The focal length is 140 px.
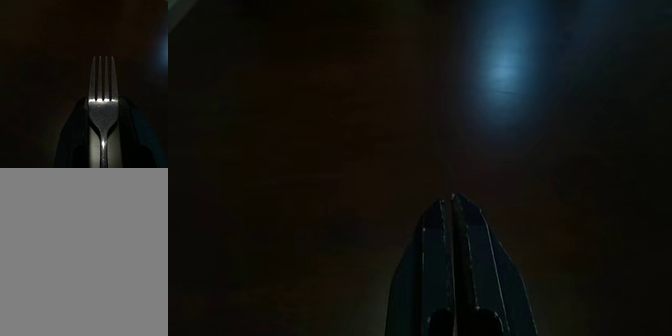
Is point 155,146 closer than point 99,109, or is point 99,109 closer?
point 155,146

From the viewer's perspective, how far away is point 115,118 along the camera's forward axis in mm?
94

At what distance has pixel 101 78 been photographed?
0.114 metres

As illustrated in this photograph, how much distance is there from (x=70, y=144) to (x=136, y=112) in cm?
4.1

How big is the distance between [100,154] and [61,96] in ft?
0.177

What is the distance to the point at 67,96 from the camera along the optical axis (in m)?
0.118

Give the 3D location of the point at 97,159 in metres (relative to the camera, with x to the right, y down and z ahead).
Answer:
(0.009, 0.050, 0.093)

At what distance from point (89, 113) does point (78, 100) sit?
0.021 m

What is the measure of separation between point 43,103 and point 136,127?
73 millimetres

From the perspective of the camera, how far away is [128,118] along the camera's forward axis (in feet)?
0.260

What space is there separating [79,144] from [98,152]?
0.119 feet

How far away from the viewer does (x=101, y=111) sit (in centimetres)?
9.7

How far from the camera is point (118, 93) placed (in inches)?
4.57

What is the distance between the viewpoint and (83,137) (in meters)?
0.069

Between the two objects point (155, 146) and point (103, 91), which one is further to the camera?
point (103, 91)

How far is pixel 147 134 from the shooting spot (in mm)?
68

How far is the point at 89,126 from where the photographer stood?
9.8 cm

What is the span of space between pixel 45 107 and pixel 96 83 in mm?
45

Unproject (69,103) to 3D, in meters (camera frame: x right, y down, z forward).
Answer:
(-0.012, 0.016, 0.115)

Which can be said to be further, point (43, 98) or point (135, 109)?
point (43, 98)

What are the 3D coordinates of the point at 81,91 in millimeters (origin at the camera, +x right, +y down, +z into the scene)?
(-2, 6, 119)
